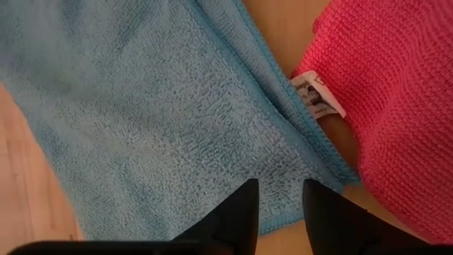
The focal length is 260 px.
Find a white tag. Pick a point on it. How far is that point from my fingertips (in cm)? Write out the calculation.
Where the fingertips would meet: pixel (286, 194), depth ≈ 11.0 cm
White tag: pixel (319, 96), depth ≈ 12.1 cm
Ahead = object depth − fingertip depth = 12.1 − 11.0 = 1.1 cm
Right of the fingertips ≈ 1.6 cm
Down from the fingertips ≈ -4.3 cm
Straight-line distance = √(ahead² + right² + down²) = √(1.1² + 1.6² + (-4.3)²) = 4.7 cm
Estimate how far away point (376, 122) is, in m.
0.107
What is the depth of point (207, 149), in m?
0.153
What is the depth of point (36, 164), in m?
0.234
